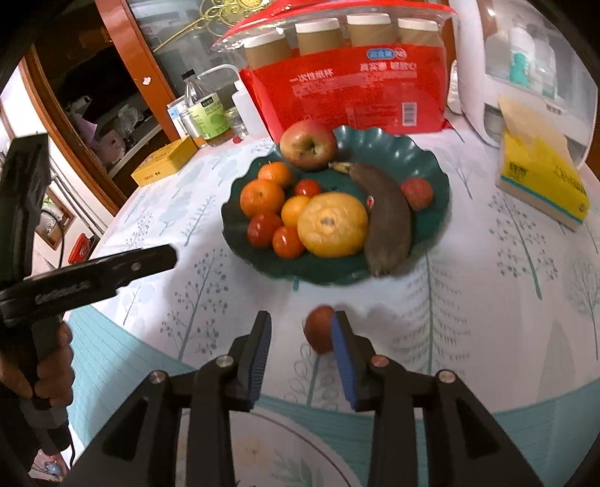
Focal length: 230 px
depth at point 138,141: 1.082 metres
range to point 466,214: 0.184 metres
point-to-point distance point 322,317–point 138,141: 1.644 metres
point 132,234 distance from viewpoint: 0.353 metres
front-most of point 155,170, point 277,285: point 277,285
